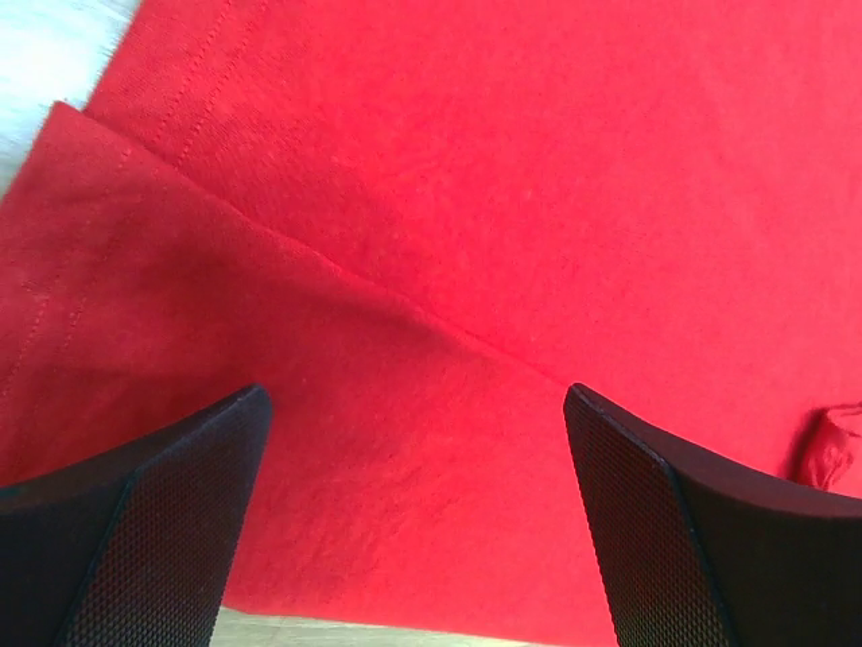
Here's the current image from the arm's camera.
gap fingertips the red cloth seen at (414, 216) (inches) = 2.2
